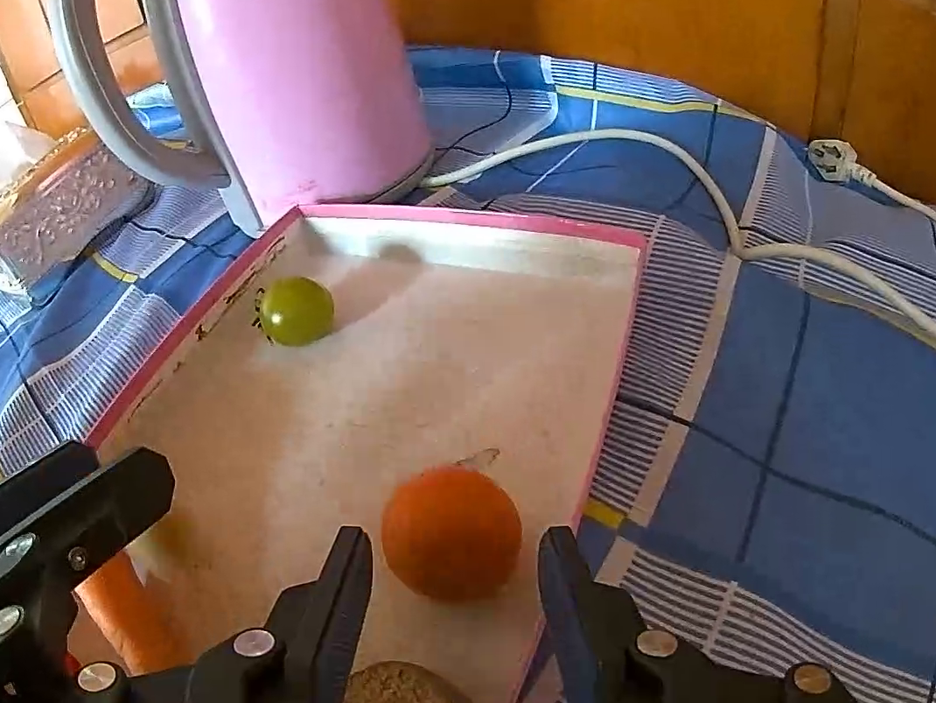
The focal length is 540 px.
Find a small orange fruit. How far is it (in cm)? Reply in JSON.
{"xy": [453, 534], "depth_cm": 13.0}
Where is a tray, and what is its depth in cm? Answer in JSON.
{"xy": [482, 333], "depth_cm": 22.0}
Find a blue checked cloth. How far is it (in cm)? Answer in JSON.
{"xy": [817, 482], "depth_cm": 15.7}
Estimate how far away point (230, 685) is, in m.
0.064
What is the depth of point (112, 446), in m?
0.190
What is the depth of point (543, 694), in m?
0.132
